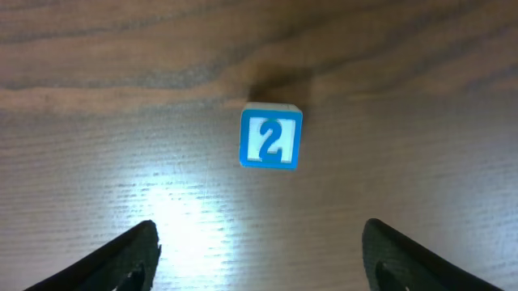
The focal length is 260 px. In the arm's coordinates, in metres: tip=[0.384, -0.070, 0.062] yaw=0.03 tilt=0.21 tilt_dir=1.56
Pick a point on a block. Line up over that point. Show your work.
Block: at (270, 120)
Where the gripper would land: (256, 174)
Gap right in the picture ≈ 0.007 m
Gap up in the picture ≈ 0.039 m
Picture right, in the arm's axes = (cos(yaw), sin(yaw)) = (cos(0.03), sin(0.03)) = (1.000, 0.030)
Picture up, in the arm's axes = (-sin(yaw), cos(yaw)) = (-0.030, 1.000)
Move = gap right × picture right + gap up × picture up = 0.007 × (1.000, 0.030) + 0.039 × (-0.030, 1.000) = (0.006, 0.039) m
New position = tip + move = (0.384, -0.070) + (0.006, 0.039) = (0.390, -0.031) m
Distance to move = √(0.006² + 0.039²) = 0.039 m
Lined up already (within 0.02 m)? 0.039 ≥ 0.02, so no
